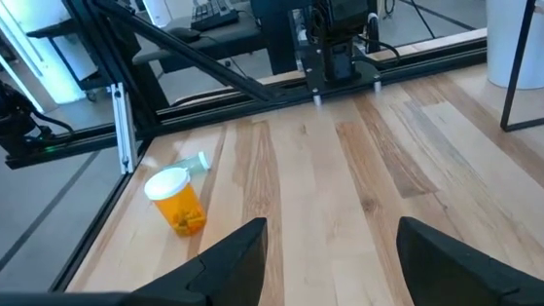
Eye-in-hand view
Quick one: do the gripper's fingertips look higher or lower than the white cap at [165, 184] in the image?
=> Lower.
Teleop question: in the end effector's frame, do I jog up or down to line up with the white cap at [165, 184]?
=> Down.
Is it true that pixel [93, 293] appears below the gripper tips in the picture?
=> Yes.
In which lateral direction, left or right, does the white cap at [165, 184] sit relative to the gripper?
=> Left.
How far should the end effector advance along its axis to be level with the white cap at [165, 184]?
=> Roughly 205 millimetres.
